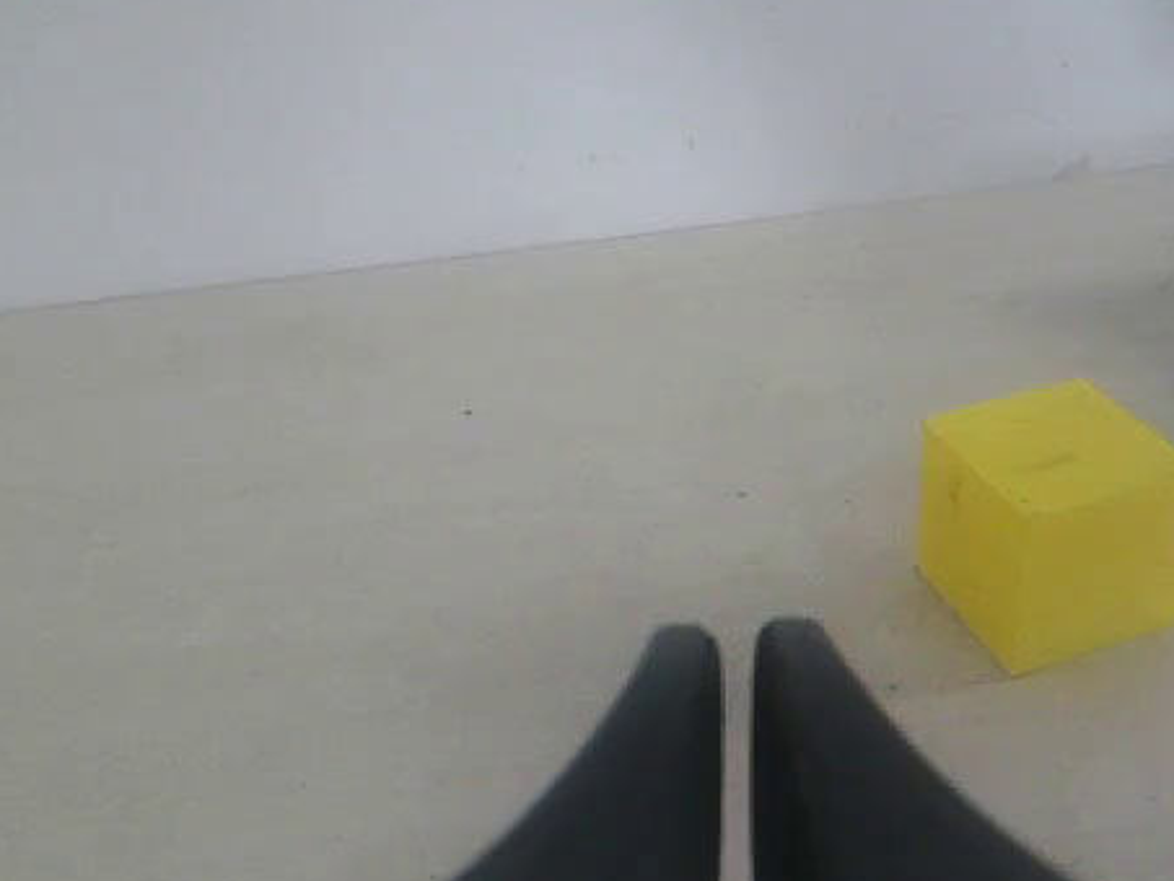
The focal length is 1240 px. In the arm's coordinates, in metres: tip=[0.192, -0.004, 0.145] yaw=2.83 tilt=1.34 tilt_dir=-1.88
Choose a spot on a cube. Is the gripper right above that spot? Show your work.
Cube: pixel (1058, 522)
Going straight down, the gripper lands: below the picture
Gap right in the picture ≈ 0.101 m
Gap up in the picture ≈ 0.199 m
Picture right, in the arm's axes = (cos(yaw), sin(yaw)) = (cos(2.83), sin(2.83)) = (-0.952, 0.307)
Picture up, in the arm's axes = (-sin(yaw), cos(yaw)) = (-0.307, -0.952)
Move = gap right · picture right + gap up · picture up = 0.101 · (-0.952, 0.307) + 0.199 · (-0.307, -0.952) = (-0.157, -0.158) m
Target = tip + move = (0.192, -0.004) + (-0.157, -0.158) = (0.035, -0.162) m
Length of the move = √((-0.157)² + (-0.158)²) = 0.223 m
Lined up (within 0.02 m)? 0.223 ≥ 0.02, so no
